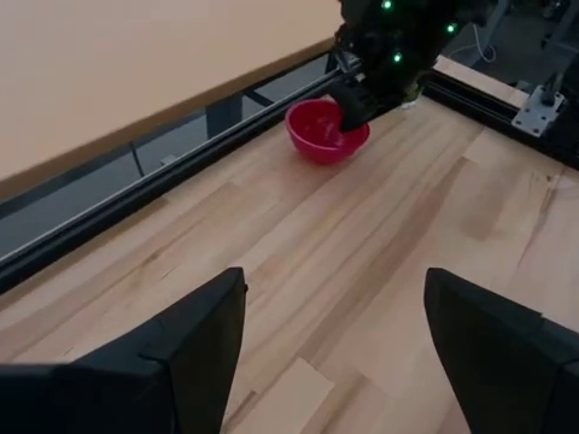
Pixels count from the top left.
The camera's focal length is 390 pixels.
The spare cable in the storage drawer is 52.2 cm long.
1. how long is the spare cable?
The spare cable is 52.2 cm long.
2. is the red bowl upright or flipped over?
Upright, tilted slightly
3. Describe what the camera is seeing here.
A wrist view of a light wooden tabletop with a red bowl near a black rail, a dark robot arm with green lights reaching to the bowl, and two black gripper fingers in the foreground.
4. Depth estimate for the black frame rail located at (x=174, y=176), please. Report lengths in cm.
50.0 cm from the camera.
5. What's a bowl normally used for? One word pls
Holding
